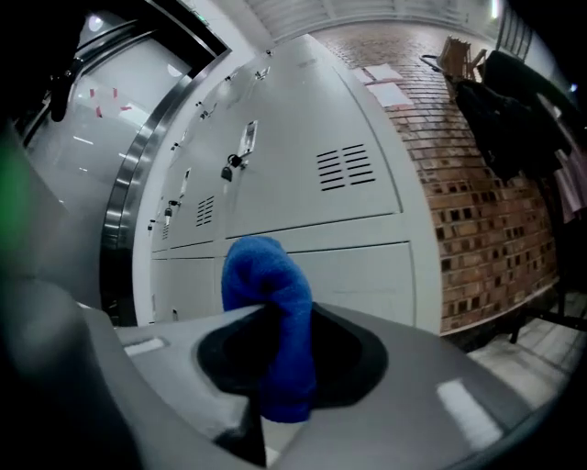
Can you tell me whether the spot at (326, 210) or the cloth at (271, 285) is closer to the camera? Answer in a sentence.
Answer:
The cloth at (271, 285) is nearer the lens.
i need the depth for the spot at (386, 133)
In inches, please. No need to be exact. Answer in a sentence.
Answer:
That's 6 inches.
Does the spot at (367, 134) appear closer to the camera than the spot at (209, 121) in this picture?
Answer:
yes
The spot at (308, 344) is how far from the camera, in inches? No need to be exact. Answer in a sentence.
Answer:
The camera is 3 inches from the spot at (308, 344).
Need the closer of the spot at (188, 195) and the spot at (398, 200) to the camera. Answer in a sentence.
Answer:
The spot at (398, 200) is closer.
